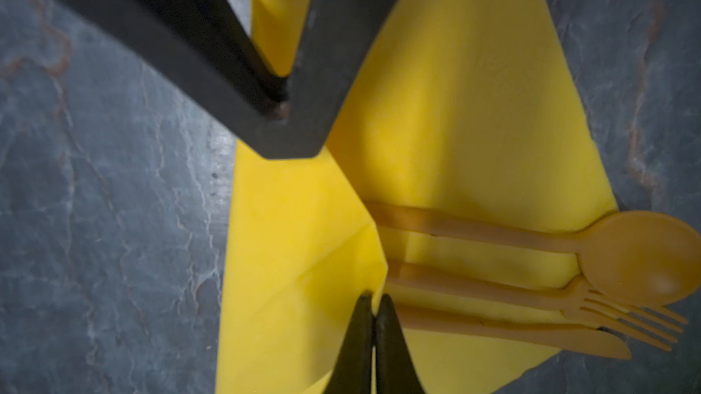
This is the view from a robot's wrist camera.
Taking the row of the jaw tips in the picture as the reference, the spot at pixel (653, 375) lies below it.
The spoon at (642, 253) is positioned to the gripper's right.
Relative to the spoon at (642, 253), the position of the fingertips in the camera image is lower.
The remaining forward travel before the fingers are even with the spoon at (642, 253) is 2 centimeters.
